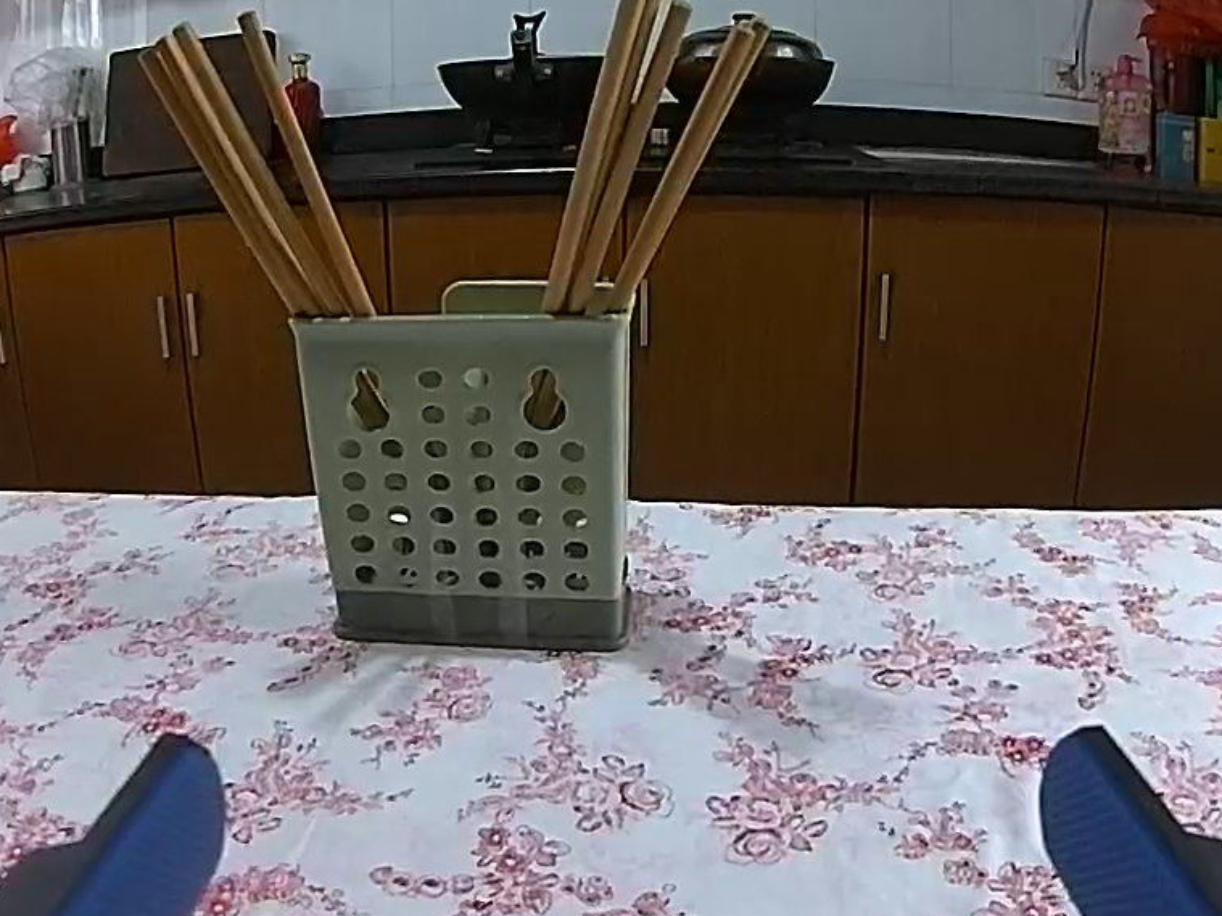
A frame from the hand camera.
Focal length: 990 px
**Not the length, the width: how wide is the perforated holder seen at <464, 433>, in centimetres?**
13.0 centimetres

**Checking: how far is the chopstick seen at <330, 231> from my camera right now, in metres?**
0.346 metres

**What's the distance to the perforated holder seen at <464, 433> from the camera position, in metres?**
0.385 metres

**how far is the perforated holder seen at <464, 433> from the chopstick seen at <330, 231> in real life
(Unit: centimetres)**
9.5 centimetres

